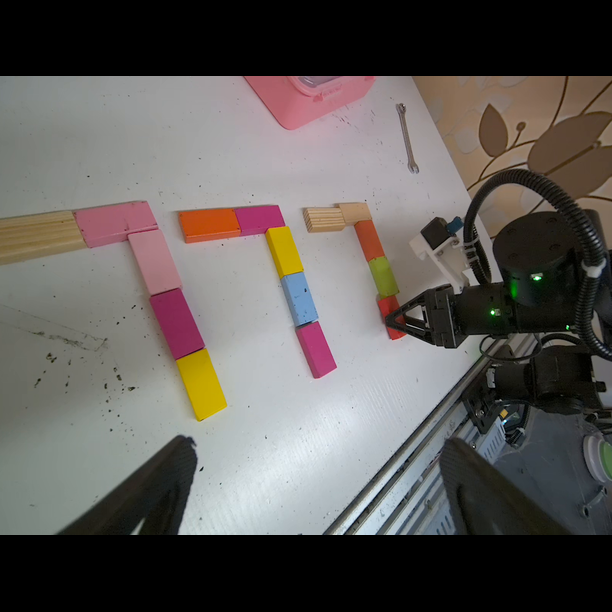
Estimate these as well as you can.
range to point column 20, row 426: 8 in
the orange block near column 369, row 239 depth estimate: 16 in
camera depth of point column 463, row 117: 24 in
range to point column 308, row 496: 11 in
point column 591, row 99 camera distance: 18 in
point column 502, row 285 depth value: 11 in
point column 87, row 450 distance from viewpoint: 9 in
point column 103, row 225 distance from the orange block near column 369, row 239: 13 in
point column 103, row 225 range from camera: 10 in
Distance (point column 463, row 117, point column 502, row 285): 22 in
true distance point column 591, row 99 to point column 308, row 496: 31 in
